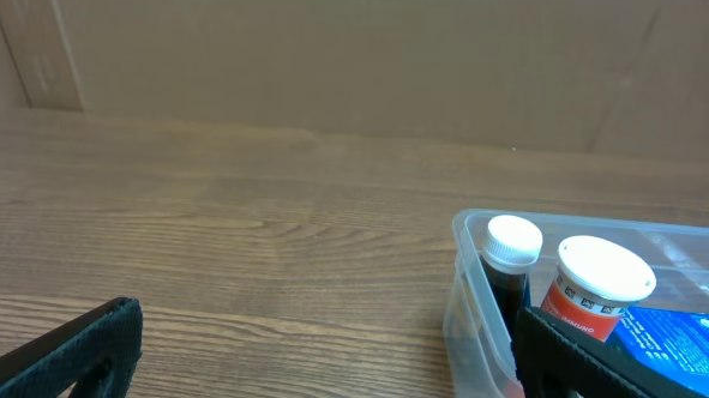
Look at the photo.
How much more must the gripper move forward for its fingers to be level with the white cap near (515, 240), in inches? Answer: 4.1 in
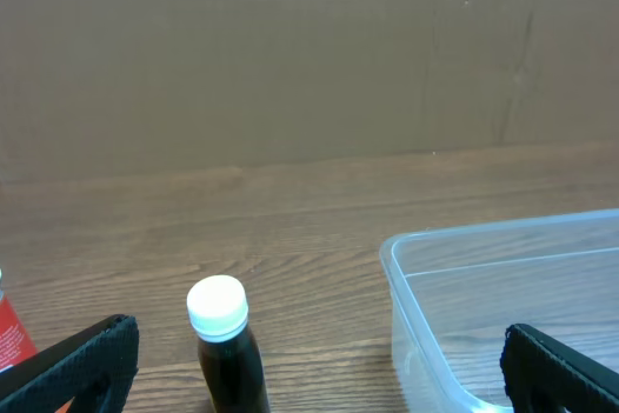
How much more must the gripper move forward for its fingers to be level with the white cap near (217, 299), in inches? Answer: 3.1 in
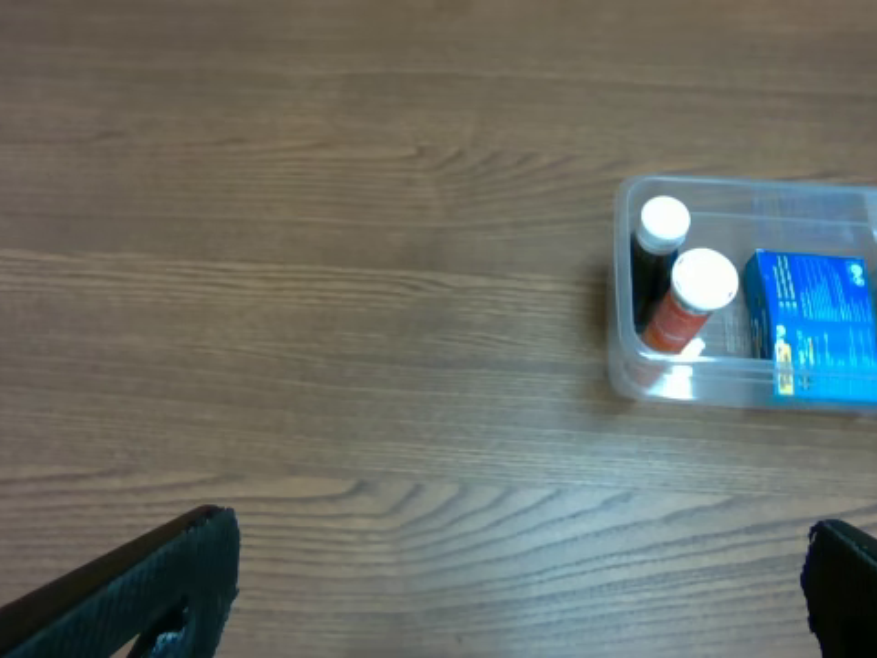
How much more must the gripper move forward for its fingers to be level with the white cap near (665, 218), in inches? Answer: 10.7 in
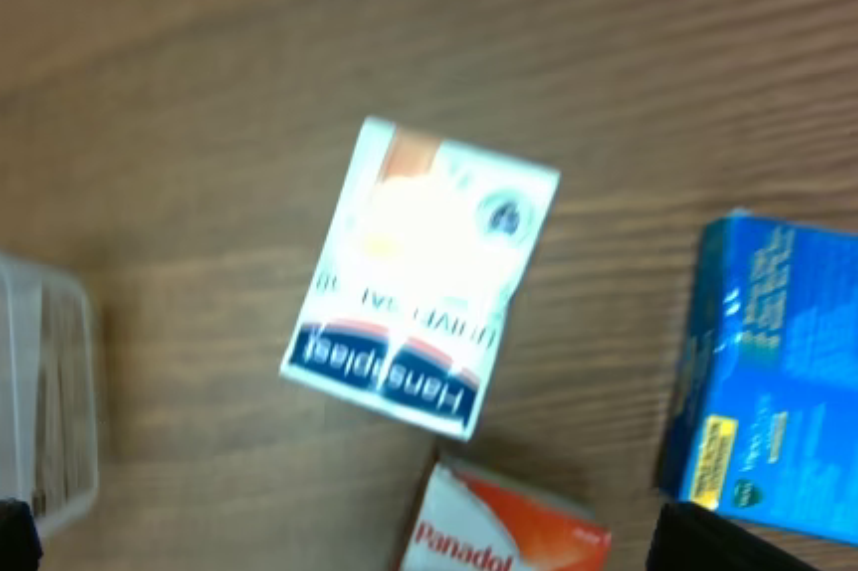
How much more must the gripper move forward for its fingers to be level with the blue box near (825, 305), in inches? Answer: 5.7 in
